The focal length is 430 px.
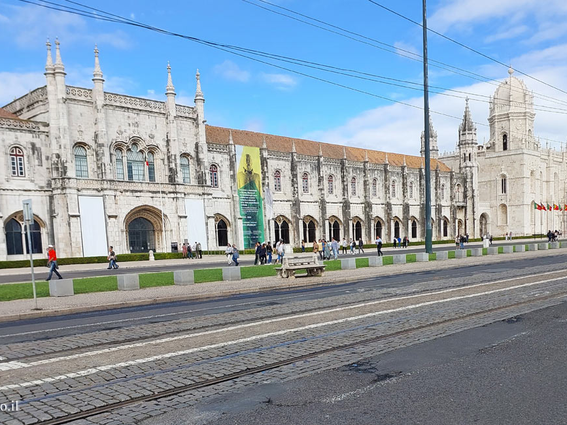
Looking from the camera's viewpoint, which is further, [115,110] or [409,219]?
[409,219]

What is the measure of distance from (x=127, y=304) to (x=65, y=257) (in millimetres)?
21893

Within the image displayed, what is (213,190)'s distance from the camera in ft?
134

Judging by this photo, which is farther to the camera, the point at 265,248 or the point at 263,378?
the point at 265,248

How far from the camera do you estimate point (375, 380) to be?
5063 millimetres

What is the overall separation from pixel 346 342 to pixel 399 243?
4501 centimetres

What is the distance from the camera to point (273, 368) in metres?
5.66

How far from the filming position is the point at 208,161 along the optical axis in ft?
133

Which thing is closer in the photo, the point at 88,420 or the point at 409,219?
the point at 88,420

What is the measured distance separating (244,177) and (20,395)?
37.2 m

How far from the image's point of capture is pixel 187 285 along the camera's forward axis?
16123 mm

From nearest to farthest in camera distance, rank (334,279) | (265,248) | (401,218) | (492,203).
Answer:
(334,279) → (265,248) → (401,218) → (492,203)

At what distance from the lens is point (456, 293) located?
11.5m

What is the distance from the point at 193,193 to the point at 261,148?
29.5 feet

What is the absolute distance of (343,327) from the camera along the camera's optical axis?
25.6 ft

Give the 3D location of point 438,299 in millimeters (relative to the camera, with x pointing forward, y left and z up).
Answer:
(10686, -3929, -2194)

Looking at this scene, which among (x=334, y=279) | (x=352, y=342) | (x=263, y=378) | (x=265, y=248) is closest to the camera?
(x=263, y=378)

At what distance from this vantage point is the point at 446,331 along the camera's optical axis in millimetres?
7225

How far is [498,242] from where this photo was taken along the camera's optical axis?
189ft

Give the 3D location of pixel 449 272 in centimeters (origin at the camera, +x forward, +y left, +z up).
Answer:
(1808, -713, -260)

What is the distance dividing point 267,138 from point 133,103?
53.6 feet

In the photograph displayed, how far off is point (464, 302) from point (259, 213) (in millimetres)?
33252

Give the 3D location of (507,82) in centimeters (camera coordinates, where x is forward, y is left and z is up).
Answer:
(7005, -3759, 2174)
